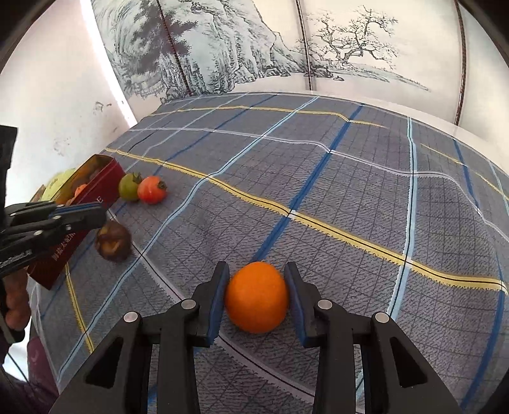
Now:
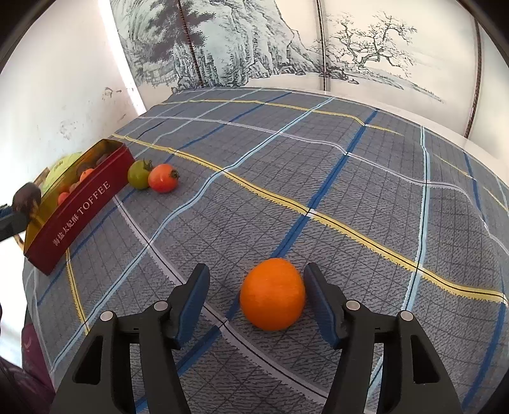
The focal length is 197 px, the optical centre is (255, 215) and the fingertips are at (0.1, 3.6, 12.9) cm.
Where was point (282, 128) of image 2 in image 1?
[266, 131]
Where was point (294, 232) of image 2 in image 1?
[275, 234]
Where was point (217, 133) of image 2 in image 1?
[203, 141]
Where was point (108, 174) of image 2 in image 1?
[100, 188]
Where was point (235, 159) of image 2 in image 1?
[220, 166]
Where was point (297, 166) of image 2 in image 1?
[280, 168]
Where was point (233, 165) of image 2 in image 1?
[218, 172]
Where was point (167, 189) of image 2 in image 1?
[156, 199]
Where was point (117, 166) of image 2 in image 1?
[109, 180]
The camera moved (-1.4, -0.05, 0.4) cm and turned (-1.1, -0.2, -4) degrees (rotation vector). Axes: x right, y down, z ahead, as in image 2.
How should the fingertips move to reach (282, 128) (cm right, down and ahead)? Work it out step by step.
Match in image 1: (266, 131)
Lens distortion: small
With the camera's turn undone = (266, 131) rotated by (1.1, 0.2, 4) degrees = (273, 127)
Shift in x = 273 - 282 = -9 px, too small to triangulate
Estimated depth ~ 27.0 cm
Right of the camera ~ 4.0 cm
Down from the camera ~ -13.0 cm
Offset = (right, down, depth) - fingertips = (4.0, -13.0, 27.0) - (0.1, 3.6, 12.9) = (3.9, -16.6, 14.1) cm
Between the fingers? no
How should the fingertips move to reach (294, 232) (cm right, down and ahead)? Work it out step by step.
Match in image 1: (275, 234)
Lens distortion: small
With the camera's turn undone = (275, 234) rotated by (1.1, 0.2, 4) degrees = (274, 232)
Shift in x = 274 - 294 = -20 px
Pixels from centre = 274 - 255 = 19 px
Depth = (focal length * move right - pixels from centre * move ahead) / shift = (197 * (-1.4) - 19 * 0.4) / (-20) = (-275.8 - 7.6) / (-20) = -283.4 / (-20) = 14.2 cm
Right of the camera = (x - centre x) * depth / focal length = (294 - 255) * 14.2 / 197 = 2.8 cm
Down from the camera = (y - centre y) * depth / focal length = (232 - 215) * 14.2 / 197 = 1.2 cm
Offset = (right, down, depth) - fingertips = (2.8, 1.2, 14.2) - (0.1, 3.6, 12.9) = (2.7, -2.4, 1.3) cm
Between the fingers? no
